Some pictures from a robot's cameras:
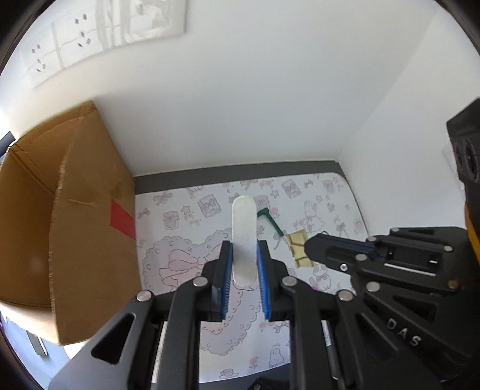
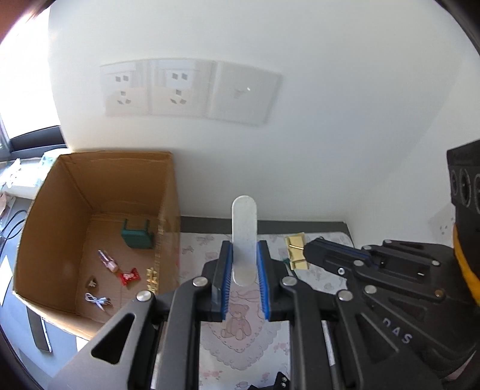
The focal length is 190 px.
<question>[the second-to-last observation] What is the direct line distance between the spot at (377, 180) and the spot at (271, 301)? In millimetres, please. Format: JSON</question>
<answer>{"answer_mm": 422}</answer>
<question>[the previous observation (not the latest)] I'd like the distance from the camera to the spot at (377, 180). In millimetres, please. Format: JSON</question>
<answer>{"answer_mm": 350}</answer>
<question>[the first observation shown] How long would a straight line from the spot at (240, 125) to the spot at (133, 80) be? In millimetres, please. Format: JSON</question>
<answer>{"answer_mm": 196}</answer>
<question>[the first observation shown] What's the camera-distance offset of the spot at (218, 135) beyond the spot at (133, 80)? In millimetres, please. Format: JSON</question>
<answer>{"answer_mm": 145}</answer>
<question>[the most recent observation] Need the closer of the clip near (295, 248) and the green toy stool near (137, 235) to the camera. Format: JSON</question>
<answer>{"answer": "clip"}</answer>
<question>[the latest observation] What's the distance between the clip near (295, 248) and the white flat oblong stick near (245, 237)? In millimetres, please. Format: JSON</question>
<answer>{"answer_mm": 52}</answer>
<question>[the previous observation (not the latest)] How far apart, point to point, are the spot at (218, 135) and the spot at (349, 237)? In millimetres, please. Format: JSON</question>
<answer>{"answer_mm": 358}</answer>
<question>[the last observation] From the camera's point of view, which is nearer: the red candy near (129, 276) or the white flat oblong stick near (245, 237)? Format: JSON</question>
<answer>{"answer": "white flat oblong stick"}</answer>
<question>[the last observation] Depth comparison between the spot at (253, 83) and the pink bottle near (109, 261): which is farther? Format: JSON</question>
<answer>{"answer": "pink bottle near (109, 261)"}</answer>
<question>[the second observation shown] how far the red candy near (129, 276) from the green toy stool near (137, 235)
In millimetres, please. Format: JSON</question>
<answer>{"answer_mm": 92}</answer>
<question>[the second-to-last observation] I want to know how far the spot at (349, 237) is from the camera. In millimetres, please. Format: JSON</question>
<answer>{"answer_mm": 370}</answer>
